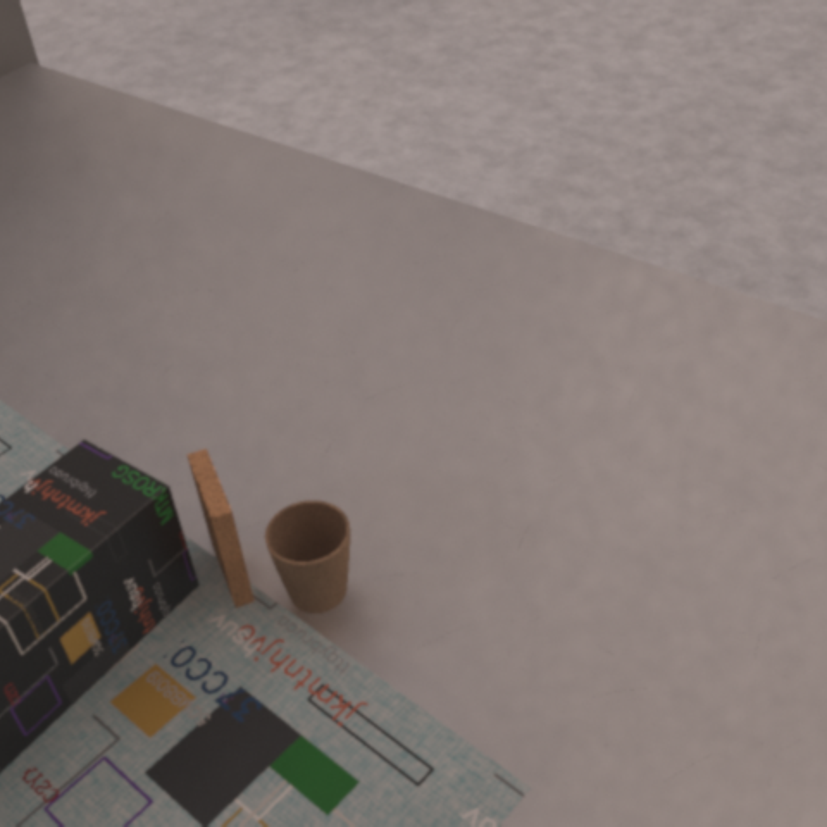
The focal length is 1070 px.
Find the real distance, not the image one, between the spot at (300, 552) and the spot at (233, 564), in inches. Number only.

2

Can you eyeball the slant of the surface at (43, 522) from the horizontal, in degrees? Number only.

0

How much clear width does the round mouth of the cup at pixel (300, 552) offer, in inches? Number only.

2

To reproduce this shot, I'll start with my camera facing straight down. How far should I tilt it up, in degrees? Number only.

47

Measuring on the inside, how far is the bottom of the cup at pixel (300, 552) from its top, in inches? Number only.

2

